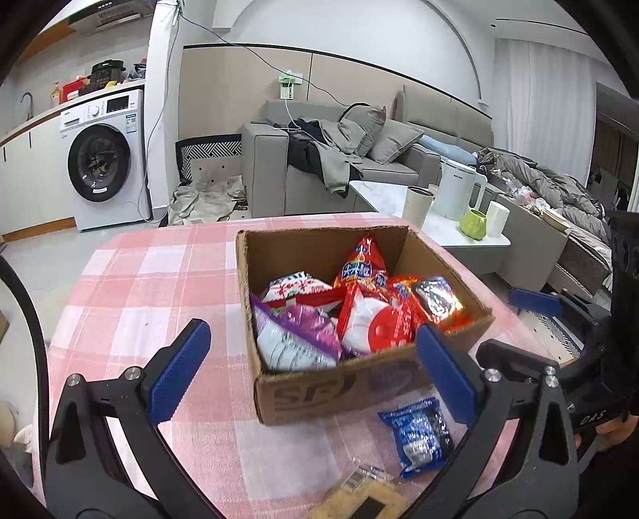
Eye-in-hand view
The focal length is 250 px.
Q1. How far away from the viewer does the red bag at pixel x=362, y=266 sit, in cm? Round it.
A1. ~30 cm

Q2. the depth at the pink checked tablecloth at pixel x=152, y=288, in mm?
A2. ~354 mm

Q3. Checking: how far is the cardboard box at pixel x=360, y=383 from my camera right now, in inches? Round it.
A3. ~7 in

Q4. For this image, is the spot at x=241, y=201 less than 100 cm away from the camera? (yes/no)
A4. no

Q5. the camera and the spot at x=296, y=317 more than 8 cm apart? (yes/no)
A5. yes

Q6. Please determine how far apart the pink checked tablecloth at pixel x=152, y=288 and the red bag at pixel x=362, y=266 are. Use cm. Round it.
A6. ~34 cm

